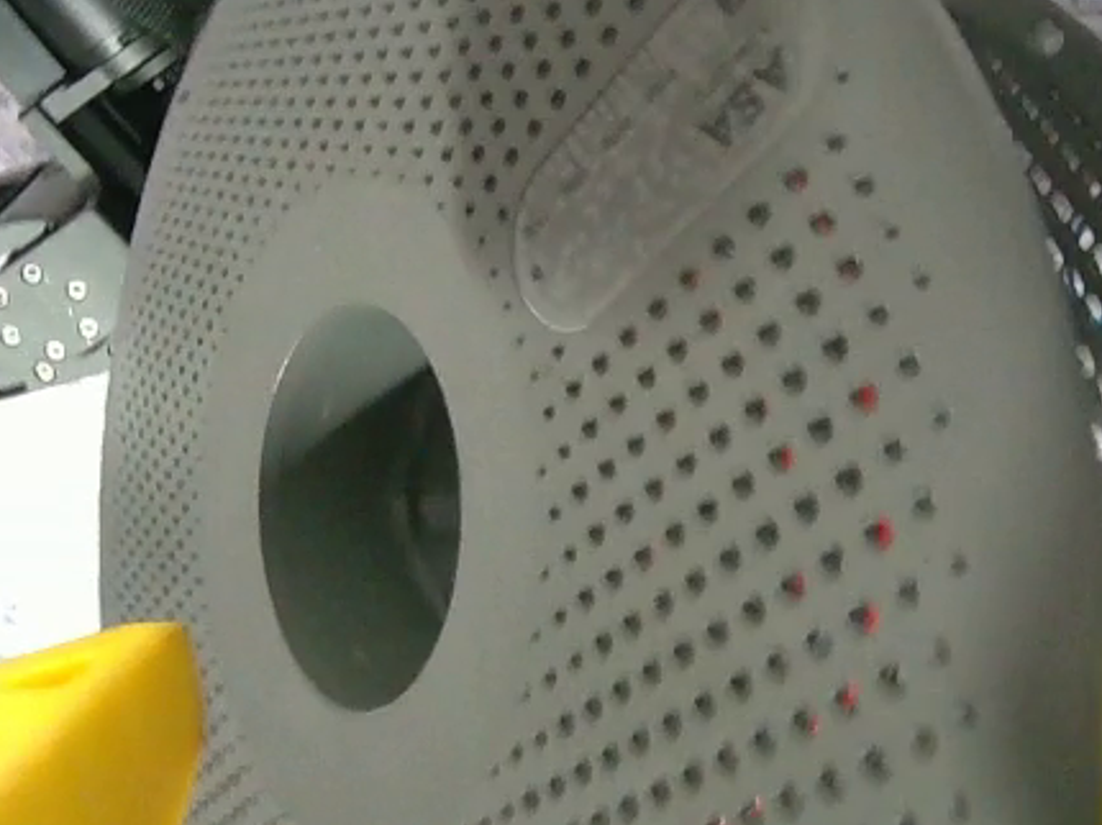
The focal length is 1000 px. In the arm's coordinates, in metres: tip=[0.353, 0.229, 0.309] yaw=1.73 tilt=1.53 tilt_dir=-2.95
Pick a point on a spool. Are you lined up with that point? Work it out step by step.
Spool: at (577, 336)
Spot straight below the gripper: (565, 664)
Offset right in the picture ≈ 0.016 m
Offset up in the picture ≈ 0.019 m
Picture right, in the arm's axes = (cos(yaw), sin(yaw)) = (cos(1.73), sin(1.73)) = (-0.159, 0.987)
Picture up, in the arm's axes = (-sin(yaw), cos(yaw)) = (-0.987, -0.159)
Move = offset right × picture right + offset up × picture up = 0.016 × (-0.159, 0.987) + 0.019 × (-0.987, -0.159) = (-0.021, 0.013) m
Target = tip + move = (0.353, 0.229) + (-0.021, 0.013) = (0.332, 0.242) m
Distance to move = √((-0.021)² + 0.013²) = 0.025 m
Lined up (within 0.02 m)? 0.025 ≥ 0.02, so no
